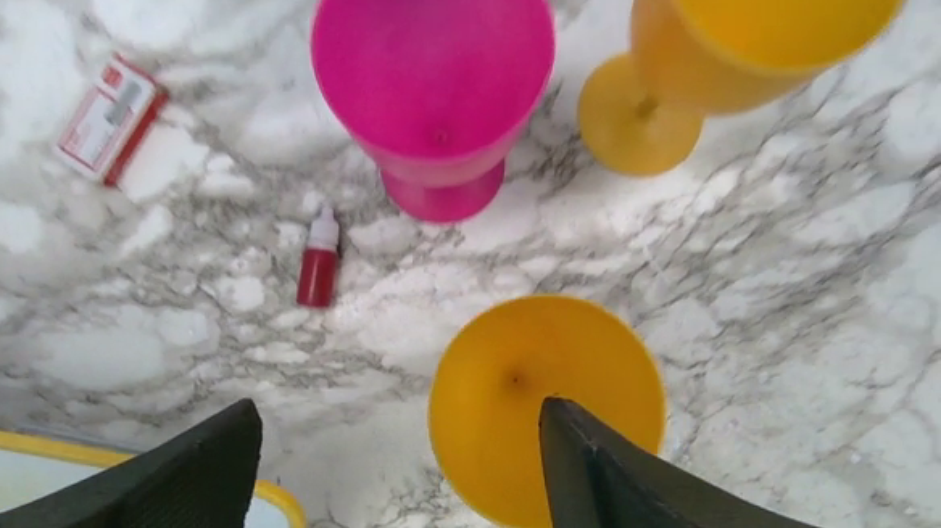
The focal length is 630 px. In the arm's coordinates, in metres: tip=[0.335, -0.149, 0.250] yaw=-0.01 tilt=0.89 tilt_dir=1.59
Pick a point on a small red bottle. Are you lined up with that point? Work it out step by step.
Small red bottle: at (316, 261)
Going straight down, the gripper lands at: (433, 368)
Gap right in the image ≈ -0.066 m
Gap up in the image ≈ 0.063 m
Image right, in the arm's axes = (cos(yaw), sin(yaw)) = (cos(-0.01), sin(-0.01)) = (1.000, -0.010)
Image up, in the arm's axes = (-sin(yaw), cos(yaw)) = (0.010, 1.000)
Move = gap right × image right + gap up × image up = -0.066 × (1.000, -0.010) + 0.063 × (0.010, 1.000) = (-0.065, 0.064) m
New position = tip + move = (0.335, -0.149) + (-0.065, 0.064) = (0.270, -0.085) m
Distance to move = √((-0.065)² + 0.064²) = 0.091 m
Lined up (within 0.02 m)? 0.091 ≥ 0.02, so no
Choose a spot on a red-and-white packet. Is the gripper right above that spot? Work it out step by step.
Red-and-white packet: at (111, 118)
Going straight down, the gripper lands at: (433, 368)
Gap right in the image ≈ -0.189 m
Gap up in the image ≈ 0.151 m
Image right, in the arm's axes = (cos(yaw), sin(yaw)) = (cos(-0.01), sin(-0.01)) = (1.000, -0.010)
Image up, in the arm's axes = (-sin(yaw), cos(yaw)) = (0.010, 1.000)
Move = gap right × image right + gap up × image up = -0.189 × (1.000, -0.010) + 0.151 × (0.010, 1.000) = (-0.187, 0.153) m
New position = tip + move = (0.335, -0.149) + (-0.187, 0.153) = (0.148, 0.004) m
Distance to move = √((-0.187)² + 0.153²) = 0.242 m
Lined up (within 0.02 m)? 0.242 ≥ 0.02, so no
